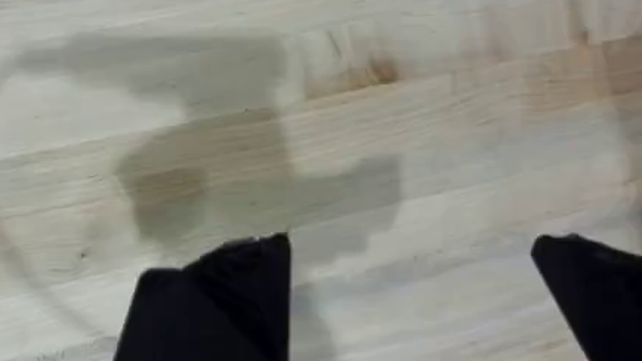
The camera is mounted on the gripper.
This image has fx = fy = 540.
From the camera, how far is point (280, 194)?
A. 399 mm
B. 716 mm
A. 399 mm

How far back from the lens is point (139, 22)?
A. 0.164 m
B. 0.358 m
B. 0.358 m

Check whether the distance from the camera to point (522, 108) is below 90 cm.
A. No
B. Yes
B. Yes

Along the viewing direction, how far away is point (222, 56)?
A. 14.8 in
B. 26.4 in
A. 14.8 in

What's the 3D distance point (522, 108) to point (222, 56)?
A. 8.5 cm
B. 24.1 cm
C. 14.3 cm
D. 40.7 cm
B. 24.1 cm

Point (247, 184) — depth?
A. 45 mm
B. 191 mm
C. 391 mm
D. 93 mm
C. 391 mm

